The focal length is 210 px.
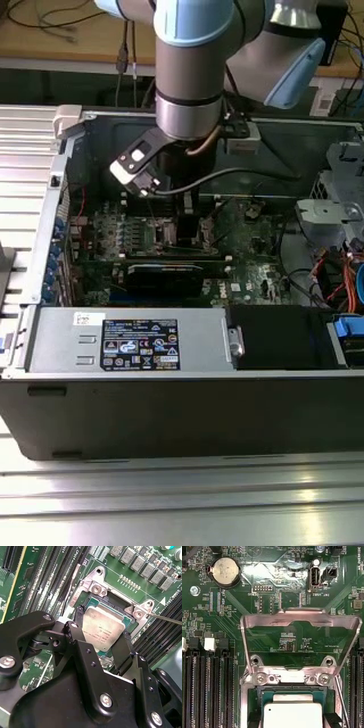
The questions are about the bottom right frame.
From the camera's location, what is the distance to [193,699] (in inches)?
6.23

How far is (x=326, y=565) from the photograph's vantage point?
0.162 meters

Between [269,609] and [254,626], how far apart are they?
0.017 metres

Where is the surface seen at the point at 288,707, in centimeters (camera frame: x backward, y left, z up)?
(-14.7, -1.1, -4.9)

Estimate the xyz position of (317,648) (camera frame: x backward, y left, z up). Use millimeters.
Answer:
(-160, -33, -9)

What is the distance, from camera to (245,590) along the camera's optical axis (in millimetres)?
162

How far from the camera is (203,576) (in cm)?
16.3

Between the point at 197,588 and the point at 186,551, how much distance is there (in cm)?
3.0

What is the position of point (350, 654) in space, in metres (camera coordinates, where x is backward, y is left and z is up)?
(-0.158, -0.059, -0.013)

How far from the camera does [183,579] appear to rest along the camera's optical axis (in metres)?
0.163

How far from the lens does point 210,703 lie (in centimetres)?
15.7

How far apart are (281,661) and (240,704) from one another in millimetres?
44

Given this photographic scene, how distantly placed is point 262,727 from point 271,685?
0.029m

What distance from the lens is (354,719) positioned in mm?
156

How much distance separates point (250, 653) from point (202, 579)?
68mm

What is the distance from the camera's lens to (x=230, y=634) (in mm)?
161

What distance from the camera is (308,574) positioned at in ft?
0.521
